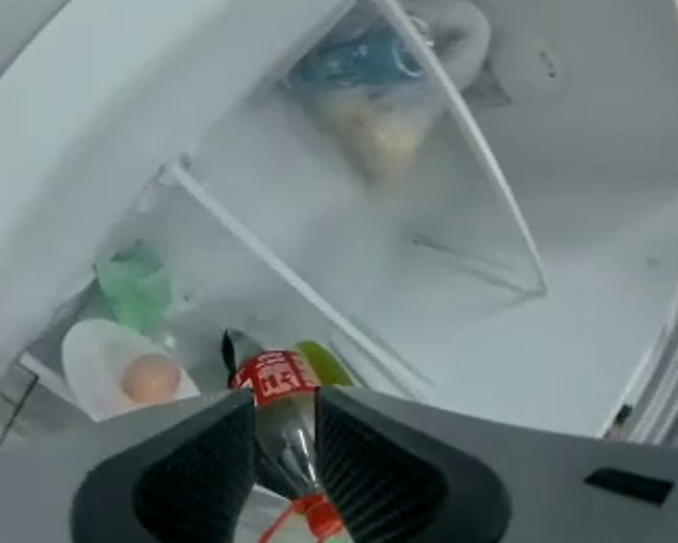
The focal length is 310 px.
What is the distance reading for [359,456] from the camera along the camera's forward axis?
3.57 inches

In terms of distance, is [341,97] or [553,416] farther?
[341,97]

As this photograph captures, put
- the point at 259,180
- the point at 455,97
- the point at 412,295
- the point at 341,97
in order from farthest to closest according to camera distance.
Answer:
the point at 412,295 > the point at 259,180 > the point at 341,97 > the point at 455,97

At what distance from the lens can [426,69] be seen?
0.747 feet

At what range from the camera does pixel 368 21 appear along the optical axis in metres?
0.251

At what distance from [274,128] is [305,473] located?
442 millimetres

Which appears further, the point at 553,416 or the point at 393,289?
the point at 393,289

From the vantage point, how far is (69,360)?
0.650 feet

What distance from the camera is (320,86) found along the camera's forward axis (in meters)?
0.389

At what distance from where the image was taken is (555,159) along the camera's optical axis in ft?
1.477

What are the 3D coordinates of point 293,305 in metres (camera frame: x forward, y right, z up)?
(0.564, -0.082, -0.063)

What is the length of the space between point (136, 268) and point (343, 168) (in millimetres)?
355

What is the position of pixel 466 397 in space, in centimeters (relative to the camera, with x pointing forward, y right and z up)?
(38.6, 16.2, -16.0)

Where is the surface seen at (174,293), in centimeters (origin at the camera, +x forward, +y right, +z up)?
(45.8, -25.9, -3.9)

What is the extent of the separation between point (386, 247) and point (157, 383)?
18.23 inches

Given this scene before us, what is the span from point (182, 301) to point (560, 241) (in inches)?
22.70

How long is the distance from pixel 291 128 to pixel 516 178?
41.2 cm

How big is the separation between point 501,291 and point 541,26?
350 mm

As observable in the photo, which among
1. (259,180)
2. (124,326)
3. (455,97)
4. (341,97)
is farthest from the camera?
(259,180)

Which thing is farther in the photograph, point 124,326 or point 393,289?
point 393,289

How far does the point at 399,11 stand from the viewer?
0.193 metres

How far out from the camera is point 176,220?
0.428 meters

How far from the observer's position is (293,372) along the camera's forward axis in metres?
0.322
